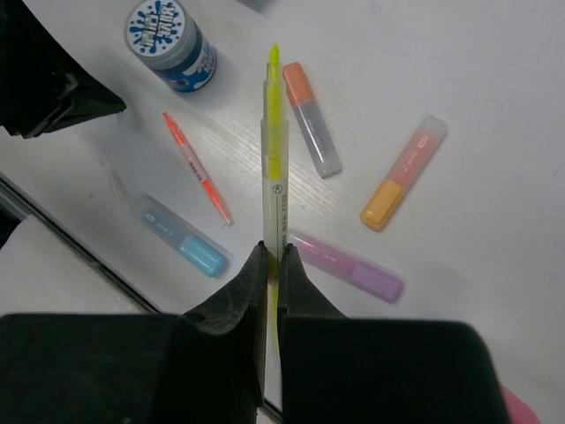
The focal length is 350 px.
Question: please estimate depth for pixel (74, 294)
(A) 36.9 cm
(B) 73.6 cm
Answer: (A)

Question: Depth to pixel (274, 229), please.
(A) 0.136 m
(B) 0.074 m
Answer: (A)

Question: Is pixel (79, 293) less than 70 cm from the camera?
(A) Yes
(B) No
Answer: (A)

